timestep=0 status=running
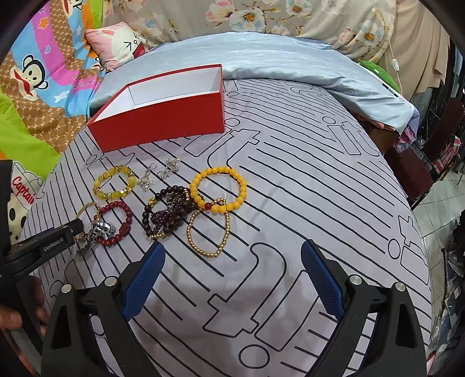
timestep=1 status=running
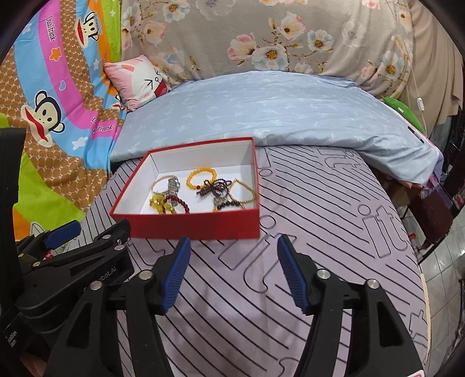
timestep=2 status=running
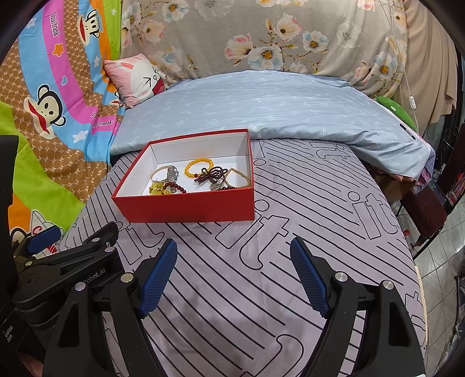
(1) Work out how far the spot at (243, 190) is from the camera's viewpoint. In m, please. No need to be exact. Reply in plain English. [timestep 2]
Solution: Depth: 0.23 m.
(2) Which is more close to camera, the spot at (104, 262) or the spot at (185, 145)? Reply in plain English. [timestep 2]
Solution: I'd say the spot at (104, 262).
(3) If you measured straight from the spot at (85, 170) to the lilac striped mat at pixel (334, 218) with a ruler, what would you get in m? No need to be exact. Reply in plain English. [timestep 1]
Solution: approx 0.65 m
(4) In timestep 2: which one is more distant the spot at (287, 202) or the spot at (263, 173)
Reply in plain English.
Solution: I think the spot at (263, 173).
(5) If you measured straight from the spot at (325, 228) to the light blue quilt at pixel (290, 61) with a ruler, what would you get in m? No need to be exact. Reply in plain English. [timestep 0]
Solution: roughly 0.56 m
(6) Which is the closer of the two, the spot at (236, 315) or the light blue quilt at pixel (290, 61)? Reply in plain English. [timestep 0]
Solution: The spot at (236, 315) is closer to the camera.
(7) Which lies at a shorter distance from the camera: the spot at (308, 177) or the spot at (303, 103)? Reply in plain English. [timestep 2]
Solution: The spot at (308, 177), it seems.
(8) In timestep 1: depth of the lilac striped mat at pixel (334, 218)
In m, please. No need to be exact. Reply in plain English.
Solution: About 0.26 m.
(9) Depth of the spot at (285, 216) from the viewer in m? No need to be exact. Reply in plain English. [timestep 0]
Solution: About 0.18 m from the camera.
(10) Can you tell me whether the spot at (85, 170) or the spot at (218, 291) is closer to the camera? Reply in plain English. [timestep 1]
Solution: That would be the spot at (218, 291).
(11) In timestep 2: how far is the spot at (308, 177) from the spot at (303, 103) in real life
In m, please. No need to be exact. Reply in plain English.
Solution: That's roughly 0.39 m.
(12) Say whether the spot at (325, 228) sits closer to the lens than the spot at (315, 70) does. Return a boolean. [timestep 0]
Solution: True
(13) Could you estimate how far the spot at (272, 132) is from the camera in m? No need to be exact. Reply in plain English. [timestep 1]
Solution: I'd estimate 0.40 m.
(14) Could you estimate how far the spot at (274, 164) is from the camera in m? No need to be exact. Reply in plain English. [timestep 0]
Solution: 0.22 m.
